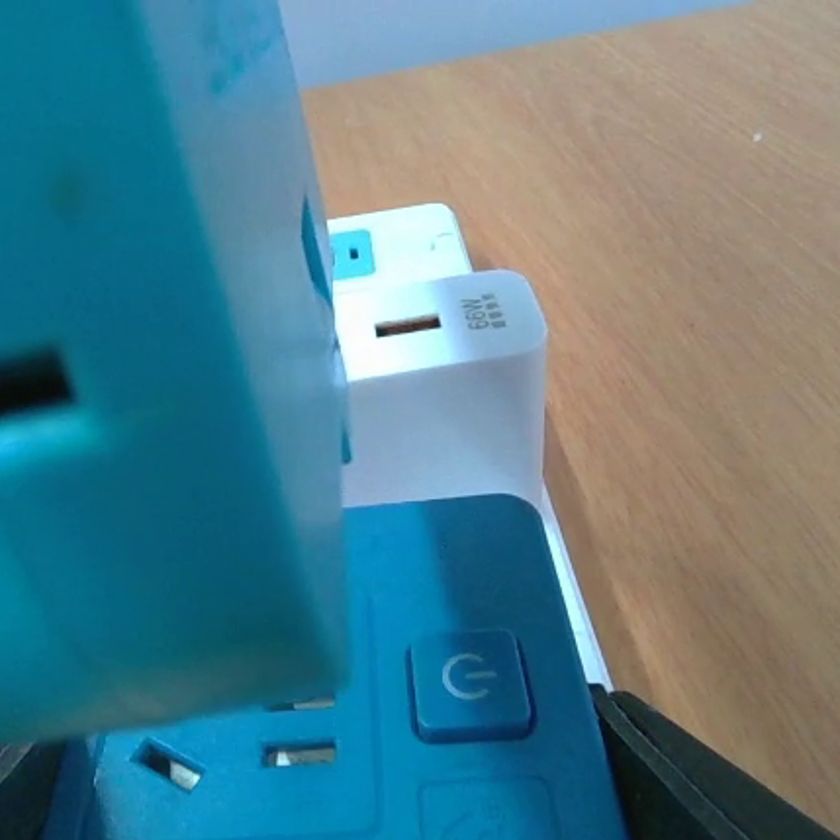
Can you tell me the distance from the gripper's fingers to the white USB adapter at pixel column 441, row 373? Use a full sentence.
From the fingertips, the distance to the white USB adapter at pixel column 441, row 373 comes to 7.0 centimetres.
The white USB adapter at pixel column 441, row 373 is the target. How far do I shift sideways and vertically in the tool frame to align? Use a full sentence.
To line the gripper up with the white USB adapter at pixel column 441, row 373 in its own frame, it should move 1.9 centimetres right and 2.6 centimetres up.
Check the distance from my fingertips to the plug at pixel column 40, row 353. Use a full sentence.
The gap from the gripper tips to the plug at pixel column 40, row 353 is around 7.0 centimetres.
